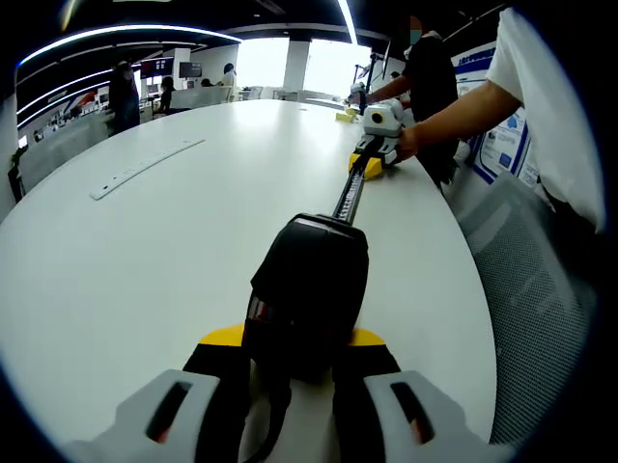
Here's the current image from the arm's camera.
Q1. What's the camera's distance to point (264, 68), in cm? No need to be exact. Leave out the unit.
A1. 422

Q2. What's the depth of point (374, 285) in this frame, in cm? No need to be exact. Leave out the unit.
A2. 17

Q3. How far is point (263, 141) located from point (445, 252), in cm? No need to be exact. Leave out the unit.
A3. 43

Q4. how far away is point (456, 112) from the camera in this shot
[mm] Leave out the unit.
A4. 288

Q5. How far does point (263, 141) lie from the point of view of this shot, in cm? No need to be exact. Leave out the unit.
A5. 44

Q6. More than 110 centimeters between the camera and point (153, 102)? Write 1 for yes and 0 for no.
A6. 1

